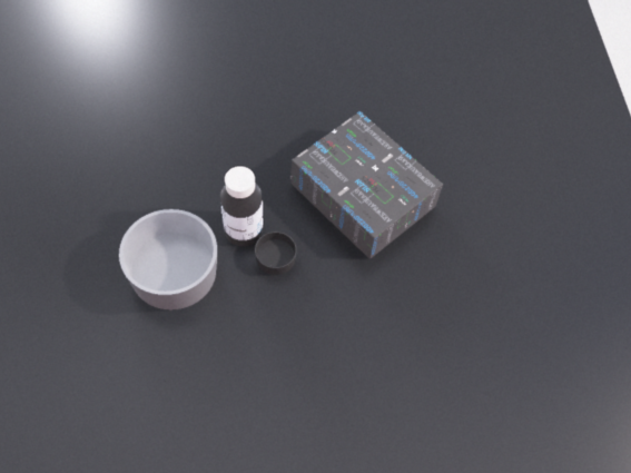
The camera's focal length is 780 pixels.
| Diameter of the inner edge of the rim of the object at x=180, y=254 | 95 mm |
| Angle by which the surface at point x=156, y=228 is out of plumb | 6° |
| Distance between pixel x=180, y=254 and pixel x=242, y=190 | 121 mm |
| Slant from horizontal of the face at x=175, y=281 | 0° |
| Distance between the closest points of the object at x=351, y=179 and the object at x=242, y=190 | 61 mm |
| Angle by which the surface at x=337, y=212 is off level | 89° |
